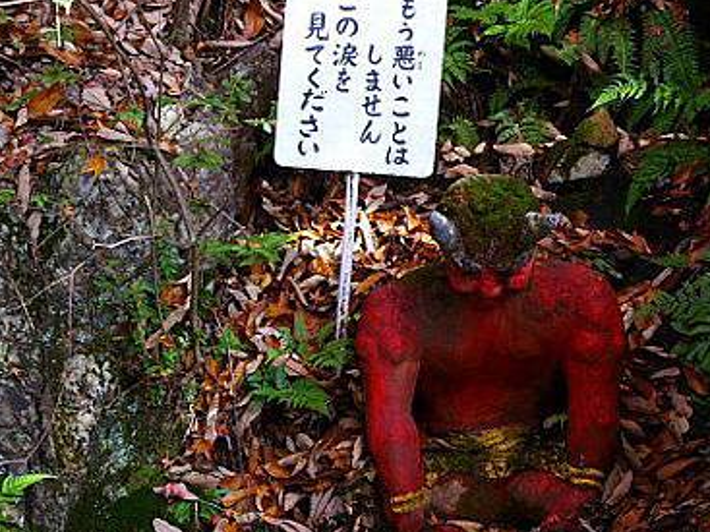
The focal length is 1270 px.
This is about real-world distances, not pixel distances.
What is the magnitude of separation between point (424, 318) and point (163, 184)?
150 cm

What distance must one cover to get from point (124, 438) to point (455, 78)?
7.68 ft

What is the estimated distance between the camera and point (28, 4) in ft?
19.2

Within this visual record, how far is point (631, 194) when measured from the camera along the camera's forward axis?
17.6ft

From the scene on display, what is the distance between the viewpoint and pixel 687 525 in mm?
4212

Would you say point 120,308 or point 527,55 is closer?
point 120,308

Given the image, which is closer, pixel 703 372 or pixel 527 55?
pixel 703 372

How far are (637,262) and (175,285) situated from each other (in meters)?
1.96

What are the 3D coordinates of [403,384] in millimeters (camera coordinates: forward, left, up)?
(4550, -174, -424)

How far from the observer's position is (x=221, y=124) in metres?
5.78

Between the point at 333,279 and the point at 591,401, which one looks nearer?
the point at 591,401

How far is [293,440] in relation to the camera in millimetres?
5032

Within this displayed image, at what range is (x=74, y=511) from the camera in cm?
474

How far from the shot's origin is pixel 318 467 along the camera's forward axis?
193 inches

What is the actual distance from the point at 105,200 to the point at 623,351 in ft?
7.35

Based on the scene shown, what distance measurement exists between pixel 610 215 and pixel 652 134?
45cm

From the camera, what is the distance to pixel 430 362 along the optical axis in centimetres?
459

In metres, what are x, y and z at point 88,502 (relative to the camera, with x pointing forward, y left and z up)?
(4.76, 0.99, -0.88)

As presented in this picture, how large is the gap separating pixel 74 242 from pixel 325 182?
4.17 feet

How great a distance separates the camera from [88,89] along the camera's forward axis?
18.5ft

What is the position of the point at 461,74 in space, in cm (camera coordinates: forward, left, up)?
(589, -49, 89)
